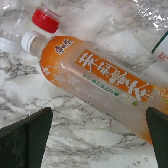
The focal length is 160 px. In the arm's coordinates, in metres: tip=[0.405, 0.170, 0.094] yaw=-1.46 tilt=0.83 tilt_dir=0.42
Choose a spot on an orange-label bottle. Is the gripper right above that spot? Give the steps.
Orange-label bottle: pixel (110, 86)
Where the gripper would land: (104, 106)
Offset right in the picture ~ 0.007 m
Offset up in the picture ~ 0.020 m
Picture right, in the arm's axes = (cos(yaw), sin(yaw)) = (cos(-1.46), sin(-1.46)) = (0.111, -0.994)
Picture up, in the arm's axes = (-sin(yaw), cos(yaw)) = (0.994, 0.111)
Move = offset right * picture right + offset up * picture up = 0.007 * (0.111, -0.994) + 0.020 * (0.994, 0.111) = (0.021, -0.005) m
Goal = tip + move = (0.405, 0.170) + (0.021, -0.005) = (0.426, 0.165) m
Length of the move = sqrt(0.021**2 + (-0.005)**2) = 0.022 m
Lined up (within 0.02 m)? 0.022 >= 0.02, so no
